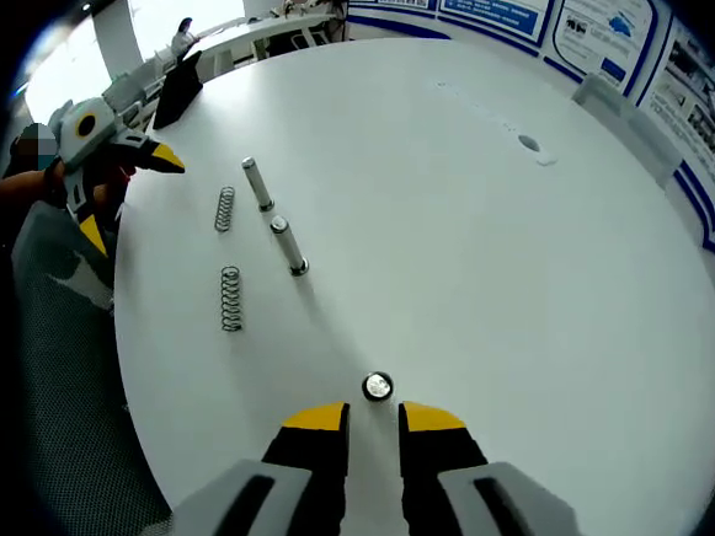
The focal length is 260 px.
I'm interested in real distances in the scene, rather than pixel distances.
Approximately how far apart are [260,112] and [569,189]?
478 mm

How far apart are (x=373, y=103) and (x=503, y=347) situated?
36.8cm

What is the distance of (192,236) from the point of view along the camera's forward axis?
0.231 m

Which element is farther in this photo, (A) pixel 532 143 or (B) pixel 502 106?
(B) pixel 502 106

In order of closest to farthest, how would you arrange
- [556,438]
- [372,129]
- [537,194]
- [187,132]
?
[556,438], [537,194], [372,129], [187,132]

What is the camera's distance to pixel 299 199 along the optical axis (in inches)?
9.61

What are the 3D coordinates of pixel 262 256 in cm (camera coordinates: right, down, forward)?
(-8.2, -1.1, 21.5)

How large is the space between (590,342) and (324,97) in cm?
48.3

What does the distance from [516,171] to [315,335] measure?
29.9 centimetres

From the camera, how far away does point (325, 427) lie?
0.260ft

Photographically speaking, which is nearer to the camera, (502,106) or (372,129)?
(372,129)

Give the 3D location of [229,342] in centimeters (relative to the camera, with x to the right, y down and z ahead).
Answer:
(-10.1, 5.7, 18.0)

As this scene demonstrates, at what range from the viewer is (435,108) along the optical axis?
337 millimetres

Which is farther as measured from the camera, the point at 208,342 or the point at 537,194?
the point at 537,194

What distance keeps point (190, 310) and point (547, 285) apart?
32.4cm

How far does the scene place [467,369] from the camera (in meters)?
0.166

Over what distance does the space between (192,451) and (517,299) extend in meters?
0.299

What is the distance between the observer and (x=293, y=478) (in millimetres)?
49

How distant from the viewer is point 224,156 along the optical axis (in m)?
0.292

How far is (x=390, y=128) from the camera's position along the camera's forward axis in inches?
11.95

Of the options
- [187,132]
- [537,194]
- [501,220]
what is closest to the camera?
[501,220]

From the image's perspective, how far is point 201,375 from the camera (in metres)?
0.167

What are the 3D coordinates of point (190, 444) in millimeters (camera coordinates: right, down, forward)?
(-137, 137, 138)
